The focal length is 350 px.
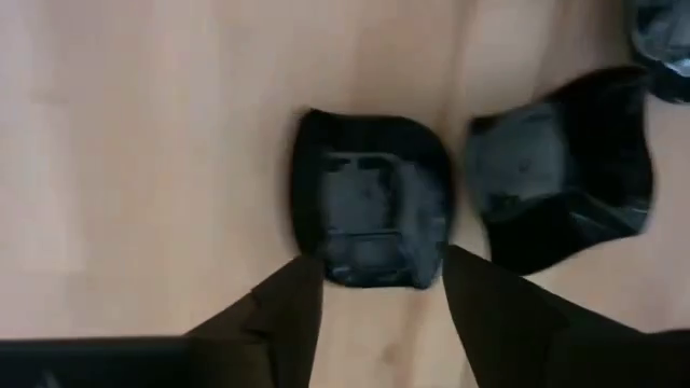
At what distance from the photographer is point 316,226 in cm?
17.2

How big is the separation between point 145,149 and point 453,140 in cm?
15.7

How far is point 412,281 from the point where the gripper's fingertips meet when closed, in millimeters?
87

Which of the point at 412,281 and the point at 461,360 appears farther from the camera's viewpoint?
the point at 461,360

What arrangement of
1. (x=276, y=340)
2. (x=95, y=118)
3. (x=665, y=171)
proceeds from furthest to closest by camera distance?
(x=665, y=171), (x=95, y=118), (x=276, y=340)

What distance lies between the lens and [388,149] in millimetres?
165

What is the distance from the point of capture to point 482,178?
0.174m

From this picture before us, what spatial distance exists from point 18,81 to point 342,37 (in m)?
0.147

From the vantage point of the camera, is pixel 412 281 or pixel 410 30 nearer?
pixel 410 30

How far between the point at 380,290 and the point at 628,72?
167mm

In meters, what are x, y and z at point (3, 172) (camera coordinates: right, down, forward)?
(-0.168, -0.012, 0.169)

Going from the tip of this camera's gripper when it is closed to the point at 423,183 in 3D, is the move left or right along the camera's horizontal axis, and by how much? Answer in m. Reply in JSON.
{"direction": "right", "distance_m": 0.027}

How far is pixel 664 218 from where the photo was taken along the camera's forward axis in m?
0.218

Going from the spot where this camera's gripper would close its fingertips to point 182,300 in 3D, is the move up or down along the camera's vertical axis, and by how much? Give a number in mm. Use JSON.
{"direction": "down", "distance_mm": 41}

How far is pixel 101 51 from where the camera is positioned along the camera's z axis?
0.155 meters

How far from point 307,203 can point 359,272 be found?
0.046 metres

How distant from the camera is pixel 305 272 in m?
0.086

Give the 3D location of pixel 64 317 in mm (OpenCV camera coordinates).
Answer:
(-164, 69, 199)

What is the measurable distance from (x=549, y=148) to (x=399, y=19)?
0.313 ft

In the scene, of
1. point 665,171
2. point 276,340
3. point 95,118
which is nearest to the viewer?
point 276,340

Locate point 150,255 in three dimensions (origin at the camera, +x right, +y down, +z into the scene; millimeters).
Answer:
(-109, 32, 192)

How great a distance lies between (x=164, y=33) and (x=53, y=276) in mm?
146

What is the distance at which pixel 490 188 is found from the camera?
0.575 feet

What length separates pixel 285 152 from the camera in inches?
7.06

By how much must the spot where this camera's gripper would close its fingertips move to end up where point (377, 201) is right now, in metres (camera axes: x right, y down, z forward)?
(0.004, -0.017, 0.061)

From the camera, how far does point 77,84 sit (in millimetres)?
158

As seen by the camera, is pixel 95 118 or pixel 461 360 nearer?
pixel 95 118
